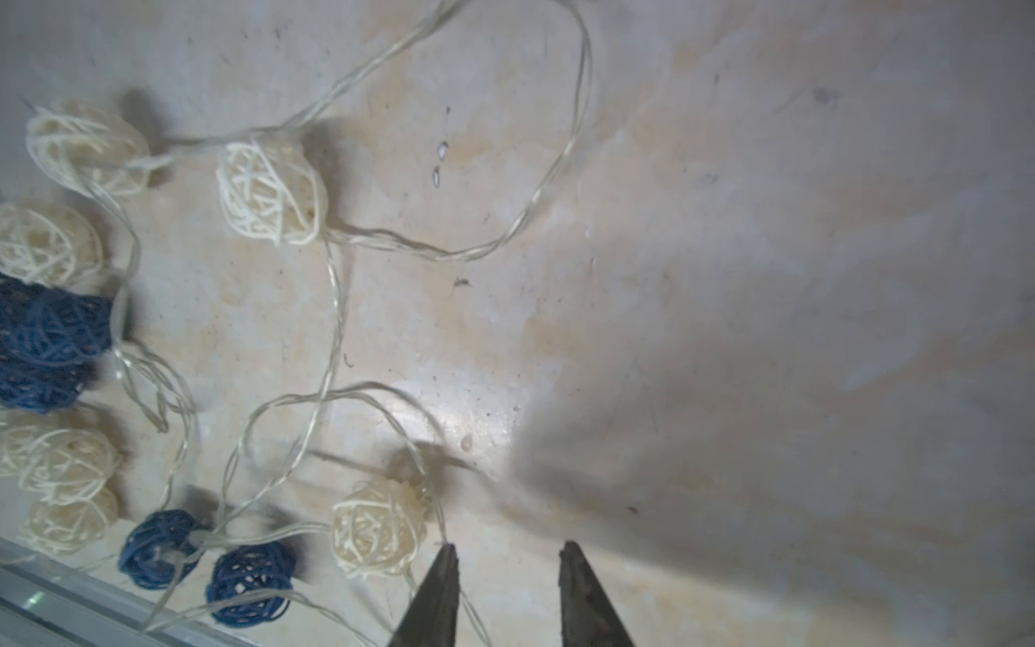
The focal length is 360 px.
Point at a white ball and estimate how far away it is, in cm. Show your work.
Pixel: (271, 185)
Opposite edges: (220, 199), (324, 186)
Apparent size = √((324 − 220)² + (199 − 186)²) = 105 px
Real size ≈ 2.8 cm
Distance from the camera = focal length × real size ÷ apparent size = 360 × 2.8 ÷ 105 = 9.6 cm
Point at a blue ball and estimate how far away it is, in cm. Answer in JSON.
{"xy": [163, 531], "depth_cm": 14.9}
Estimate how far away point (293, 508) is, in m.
0.147
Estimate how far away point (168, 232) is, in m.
0.138
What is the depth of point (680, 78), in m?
0.086
